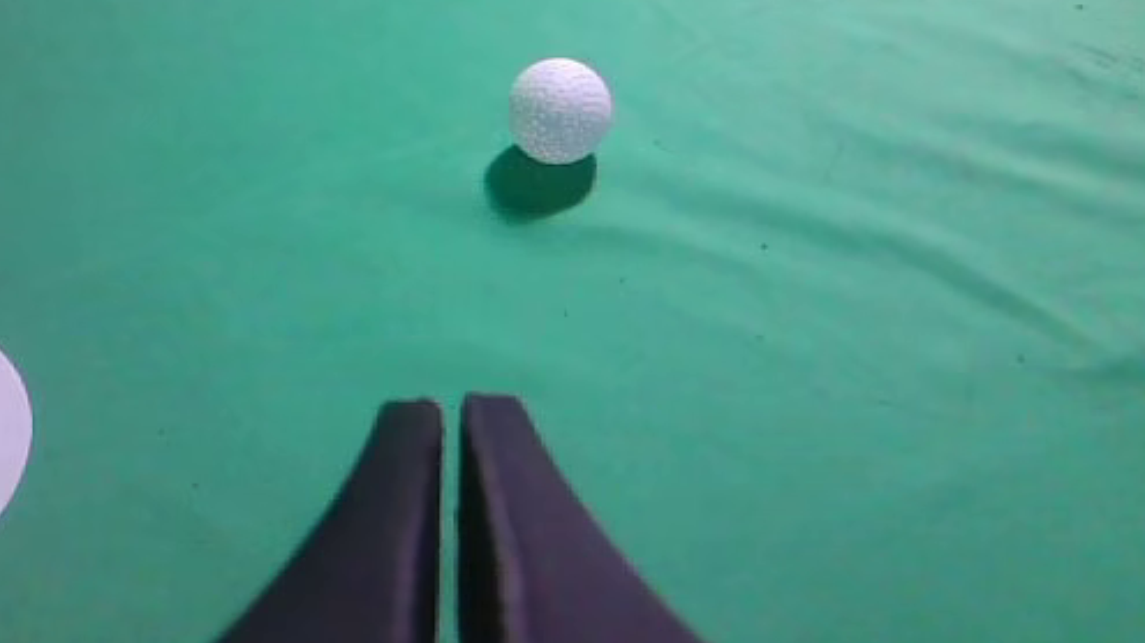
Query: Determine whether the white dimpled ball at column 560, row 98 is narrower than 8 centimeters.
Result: Yep.
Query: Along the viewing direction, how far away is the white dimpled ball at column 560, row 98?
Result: About 0.42 meters.
